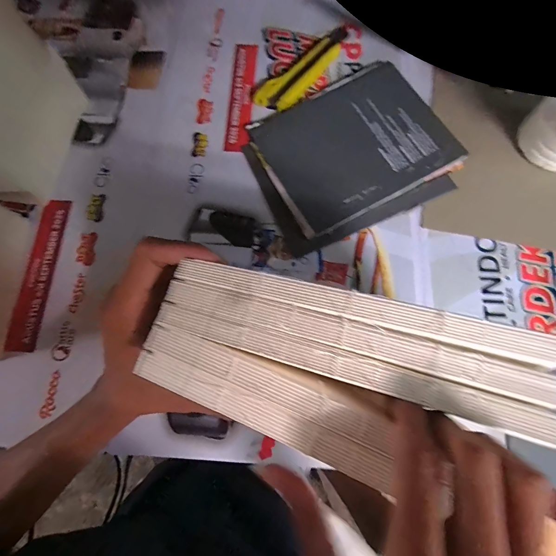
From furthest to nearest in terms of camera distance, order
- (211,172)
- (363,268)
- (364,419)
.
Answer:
(211,172)
(363,268)
(364,419)

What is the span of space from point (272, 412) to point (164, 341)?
0.069m

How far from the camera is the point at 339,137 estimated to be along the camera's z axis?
0.371 meters

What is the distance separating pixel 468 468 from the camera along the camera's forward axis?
0.419 feet

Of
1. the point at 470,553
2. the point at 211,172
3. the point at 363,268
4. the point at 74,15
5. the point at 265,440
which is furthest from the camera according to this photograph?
the point at 74,15

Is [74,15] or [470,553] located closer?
[470,553]

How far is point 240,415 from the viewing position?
0.159 metres

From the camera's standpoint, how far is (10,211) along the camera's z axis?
0.342 meters

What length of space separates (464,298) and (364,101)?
0.268m

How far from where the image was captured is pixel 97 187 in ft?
1.193

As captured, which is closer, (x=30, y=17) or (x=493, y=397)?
(x=493, y=397)

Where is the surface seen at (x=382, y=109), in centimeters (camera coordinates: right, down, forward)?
(13.2, -21.2, 38.3)

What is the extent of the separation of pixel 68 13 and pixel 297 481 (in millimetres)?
635

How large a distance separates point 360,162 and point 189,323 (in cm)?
29.2

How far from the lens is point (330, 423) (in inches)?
6.15

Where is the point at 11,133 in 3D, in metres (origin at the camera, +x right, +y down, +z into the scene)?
(-0.270, -0.146, 0.309)

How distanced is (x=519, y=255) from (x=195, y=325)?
1.224ft

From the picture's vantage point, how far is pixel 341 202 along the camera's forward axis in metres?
0.347

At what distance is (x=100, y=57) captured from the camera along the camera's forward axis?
15.94 inches

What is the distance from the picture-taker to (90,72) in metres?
0.397

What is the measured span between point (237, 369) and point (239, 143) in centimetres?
31.2

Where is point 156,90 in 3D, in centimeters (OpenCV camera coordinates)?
(-16.1, -24.9, 40.4)
